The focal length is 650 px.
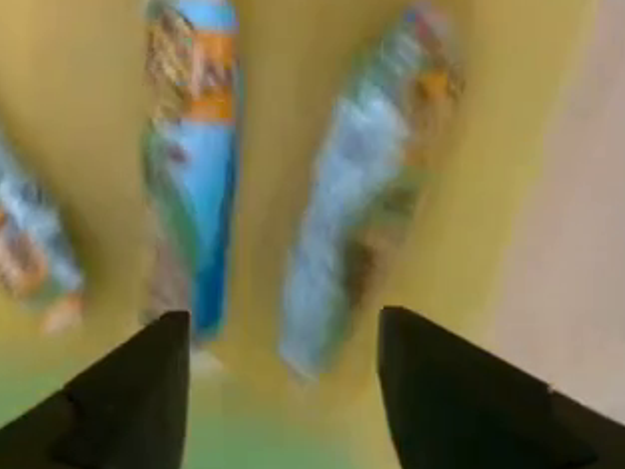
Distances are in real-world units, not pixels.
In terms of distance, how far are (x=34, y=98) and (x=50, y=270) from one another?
2.36 inches

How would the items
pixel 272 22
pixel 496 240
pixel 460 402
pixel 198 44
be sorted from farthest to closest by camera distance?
pixel 496 240, pixel 272 22, pixel 198 44, pixel 460 402

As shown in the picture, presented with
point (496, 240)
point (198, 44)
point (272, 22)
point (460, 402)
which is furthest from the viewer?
point (496, 240)

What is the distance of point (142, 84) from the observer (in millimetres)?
212

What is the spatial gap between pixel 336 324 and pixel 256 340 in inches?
1.70

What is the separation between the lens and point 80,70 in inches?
8.32

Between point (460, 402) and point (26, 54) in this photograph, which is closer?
point (460, 402)

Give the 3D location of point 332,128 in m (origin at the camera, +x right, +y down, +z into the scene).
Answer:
(0.005, -0.032, 0.194)

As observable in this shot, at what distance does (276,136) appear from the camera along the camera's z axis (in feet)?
0.712

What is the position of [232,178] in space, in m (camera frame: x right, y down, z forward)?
(-0.027, -0.018, 0.210)

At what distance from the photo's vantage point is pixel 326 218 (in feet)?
0.660

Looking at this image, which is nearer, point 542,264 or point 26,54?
point 26,54

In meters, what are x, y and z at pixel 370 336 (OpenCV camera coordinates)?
(0.020, 0.037, 0.241)

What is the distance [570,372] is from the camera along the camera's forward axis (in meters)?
0.245

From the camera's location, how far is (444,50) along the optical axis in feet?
0.626

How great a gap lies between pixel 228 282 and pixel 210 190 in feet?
0.152

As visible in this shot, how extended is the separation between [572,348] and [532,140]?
0.077m

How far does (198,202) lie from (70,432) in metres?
0.138

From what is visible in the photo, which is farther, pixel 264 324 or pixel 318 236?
pixel 264 324

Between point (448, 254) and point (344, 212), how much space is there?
0.050 metres

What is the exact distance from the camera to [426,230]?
22.9 cm

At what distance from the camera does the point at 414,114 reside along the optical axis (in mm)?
192

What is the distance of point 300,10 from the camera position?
206 mm
